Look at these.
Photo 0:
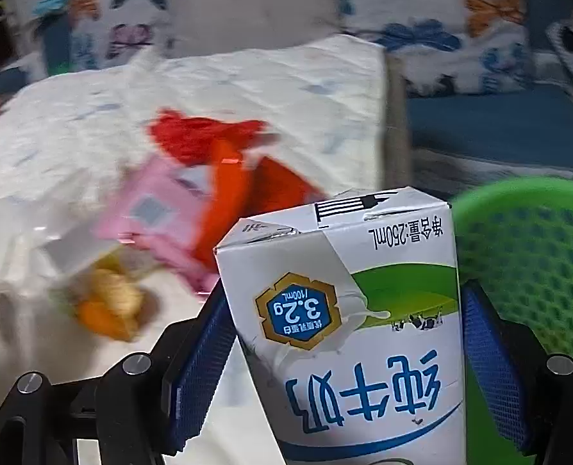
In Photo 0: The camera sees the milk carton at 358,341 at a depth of 10 centimetres.
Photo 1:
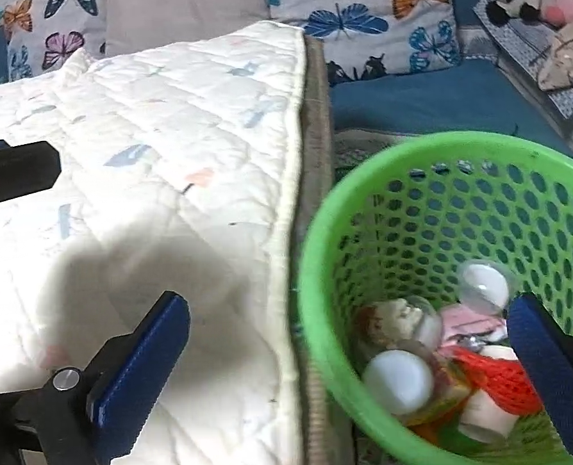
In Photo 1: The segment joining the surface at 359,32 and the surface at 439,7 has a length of 28 centimetres.
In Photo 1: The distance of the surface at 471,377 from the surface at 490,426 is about 5 centimetres.
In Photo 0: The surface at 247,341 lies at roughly 10 centimetres from the camera.
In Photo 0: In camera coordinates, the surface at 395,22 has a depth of 98 centimetres.
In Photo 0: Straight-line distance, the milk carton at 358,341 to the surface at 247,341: 3 centimetres.
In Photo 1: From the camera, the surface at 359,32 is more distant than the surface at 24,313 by 78 centimetres.
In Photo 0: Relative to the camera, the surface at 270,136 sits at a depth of 39 centimetres.
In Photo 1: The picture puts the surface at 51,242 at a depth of 29 centimetres.
